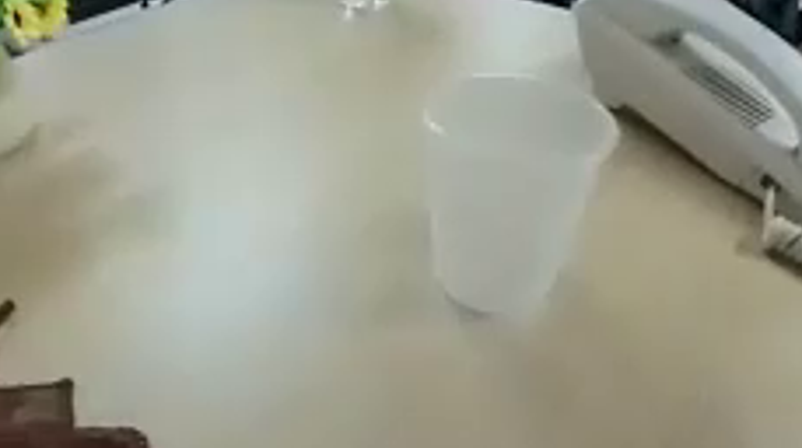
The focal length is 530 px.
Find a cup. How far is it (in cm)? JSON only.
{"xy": [520, 222], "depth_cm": 17.5}
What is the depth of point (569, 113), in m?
0.18
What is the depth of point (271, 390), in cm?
17.8
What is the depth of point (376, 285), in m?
0.22
